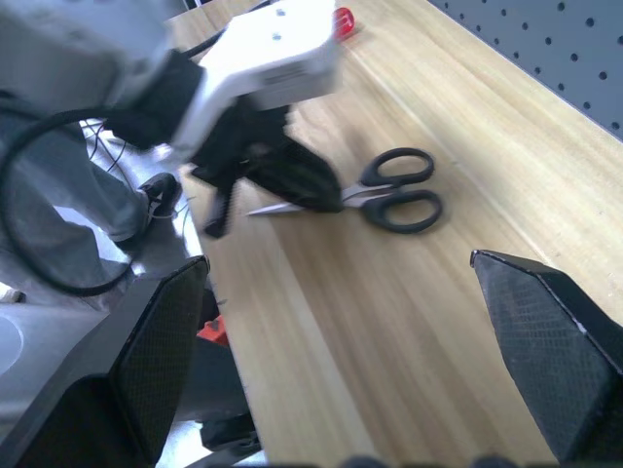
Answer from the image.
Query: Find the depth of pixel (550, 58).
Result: 0.277 meters.
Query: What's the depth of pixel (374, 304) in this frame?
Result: 0.232 meters.
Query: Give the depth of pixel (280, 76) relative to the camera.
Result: 0.169 meters.
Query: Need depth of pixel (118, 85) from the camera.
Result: 0.165 meters.
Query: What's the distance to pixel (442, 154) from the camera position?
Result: 0.279 meters.
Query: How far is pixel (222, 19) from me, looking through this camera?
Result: 0.457 meters.
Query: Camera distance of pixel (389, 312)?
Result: 0.228 meters.
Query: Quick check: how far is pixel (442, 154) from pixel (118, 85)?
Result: 0.214 meters.
